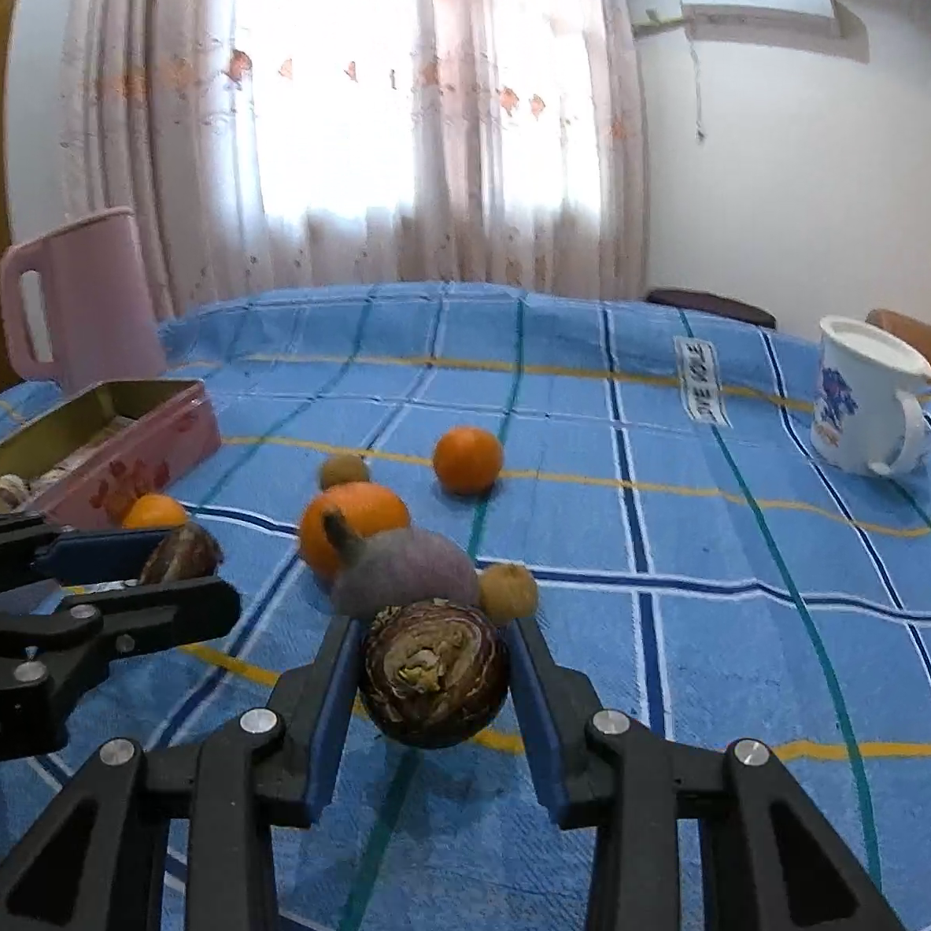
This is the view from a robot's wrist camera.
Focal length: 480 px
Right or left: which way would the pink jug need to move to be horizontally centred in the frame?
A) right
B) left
A
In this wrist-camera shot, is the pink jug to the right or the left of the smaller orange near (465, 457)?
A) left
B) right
A
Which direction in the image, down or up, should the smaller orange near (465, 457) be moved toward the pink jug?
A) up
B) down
A
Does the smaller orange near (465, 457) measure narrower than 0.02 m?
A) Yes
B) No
B
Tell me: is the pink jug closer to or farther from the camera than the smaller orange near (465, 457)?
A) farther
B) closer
A
